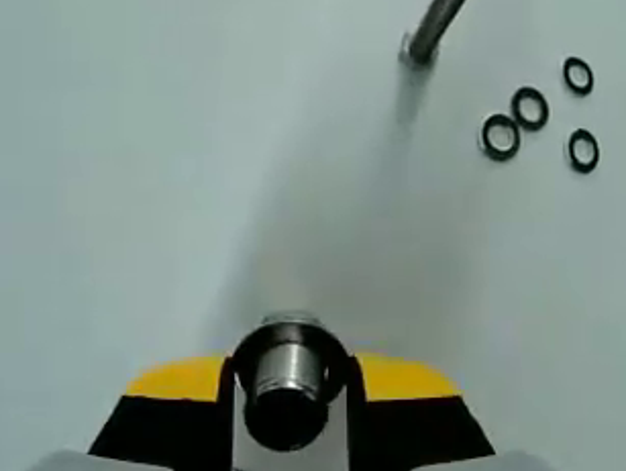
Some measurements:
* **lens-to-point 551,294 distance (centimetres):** 16.2
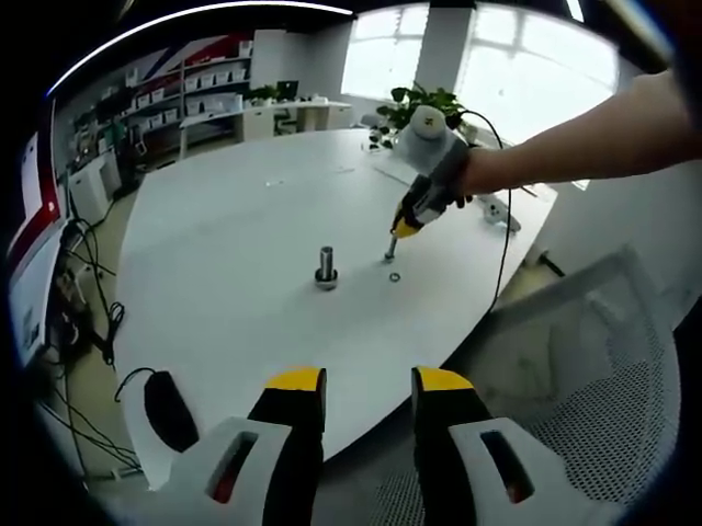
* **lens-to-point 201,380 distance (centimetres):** 21.4
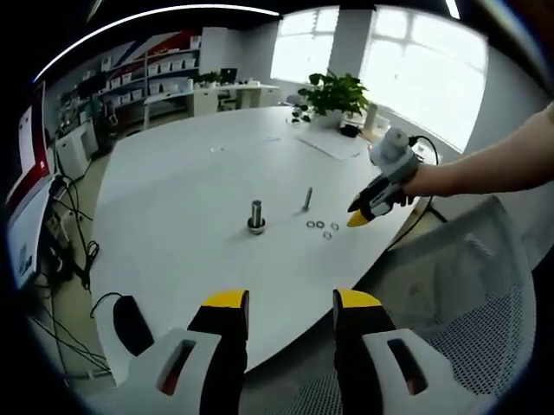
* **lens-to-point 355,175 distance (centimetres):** 59.0
